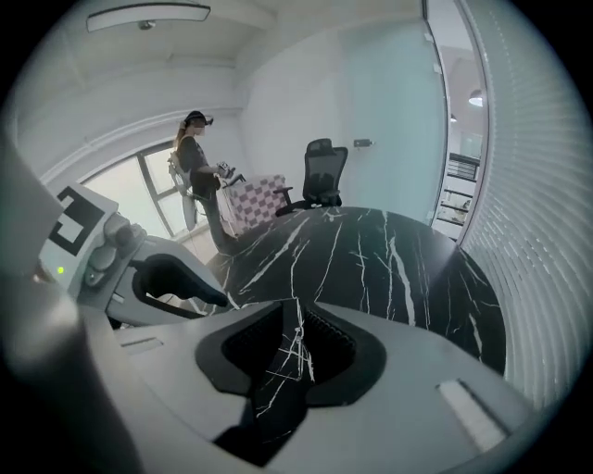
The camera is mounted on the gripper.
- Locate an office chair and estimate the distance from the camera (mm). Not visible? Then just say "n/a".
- (322, 172), 1410 millimeters
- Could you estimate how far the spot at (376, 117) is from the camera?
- ~1034 millimeters
